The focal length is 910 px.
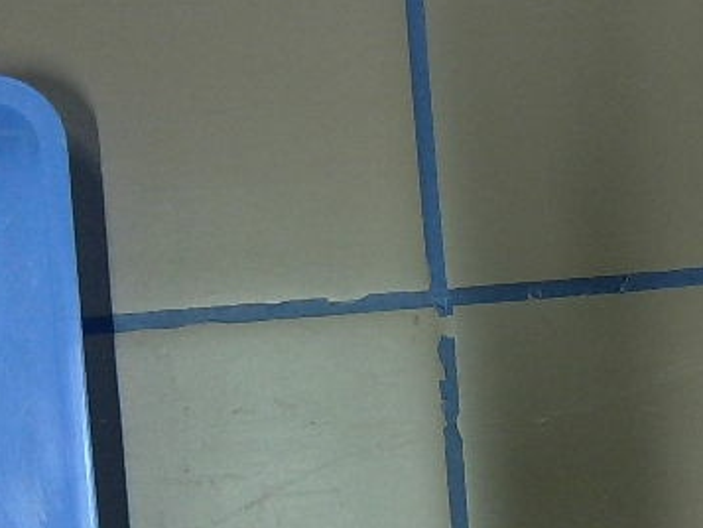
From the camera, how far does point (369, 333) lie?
51.0cm

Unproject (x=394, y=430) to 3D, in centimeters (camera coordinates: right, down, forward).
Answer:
(2.4, 9.4, 51.0)

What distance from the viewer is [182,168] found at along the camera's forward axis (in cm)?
51.8

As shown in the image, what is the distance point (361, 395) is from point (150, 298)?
0.127 metres

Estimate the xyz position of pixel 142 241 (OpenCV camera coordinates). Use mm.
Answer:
(-113, -11, 521)

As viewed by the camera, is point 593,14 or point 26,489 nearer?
point 593,14

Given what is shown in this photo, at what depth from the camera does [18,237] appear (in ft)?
1.725

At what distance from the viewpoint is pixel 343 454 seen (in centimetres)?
51.3

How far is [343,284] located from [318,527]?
13.9 cm

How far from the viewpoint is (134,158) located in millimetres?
521

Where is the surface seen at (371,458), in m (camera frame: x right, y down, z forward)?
(0.011, 0.109, 0.511)

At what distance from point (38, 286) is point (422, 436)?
22.5 centimetres

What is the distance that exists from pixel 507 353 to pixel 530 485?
0.077 m

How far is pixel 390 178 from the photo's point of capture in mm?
508

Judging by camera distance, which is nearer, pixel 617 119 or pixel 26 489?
pixel 617 119

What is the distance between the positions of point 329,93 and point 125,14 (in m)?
0.116

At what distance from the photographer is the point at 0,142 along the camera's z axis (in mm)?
525

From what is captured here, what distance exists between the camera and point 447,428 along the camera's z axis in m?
0.507

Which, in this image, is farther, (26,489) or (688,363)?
(26,489)

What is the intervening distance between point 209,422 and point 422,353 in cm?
12.5

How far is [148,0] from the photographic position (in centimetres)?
51.9
